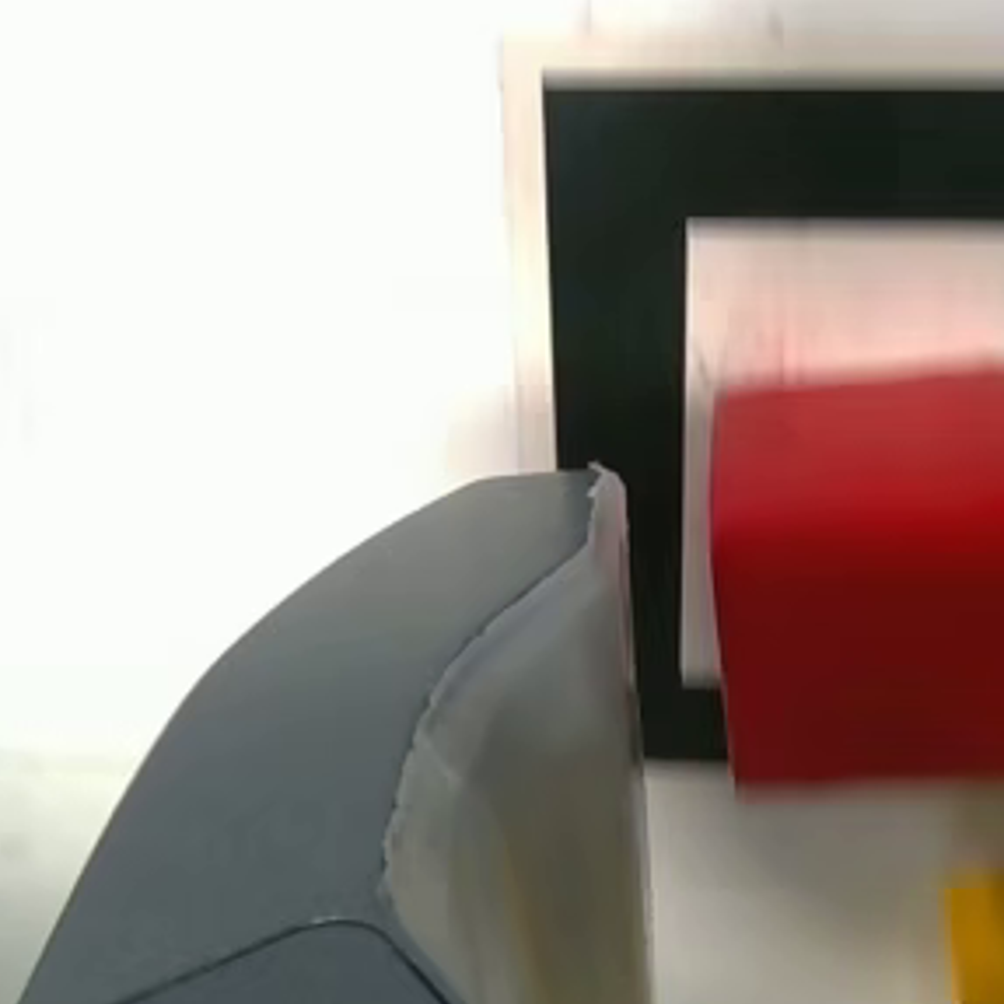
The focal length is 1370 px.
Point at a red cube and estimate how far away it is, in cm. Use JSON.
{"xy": [883, 512], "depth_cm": 15.0}
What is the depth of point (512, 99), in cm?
16.8
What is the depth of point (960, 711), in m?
0.161
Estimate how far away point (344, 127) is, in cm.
17.1
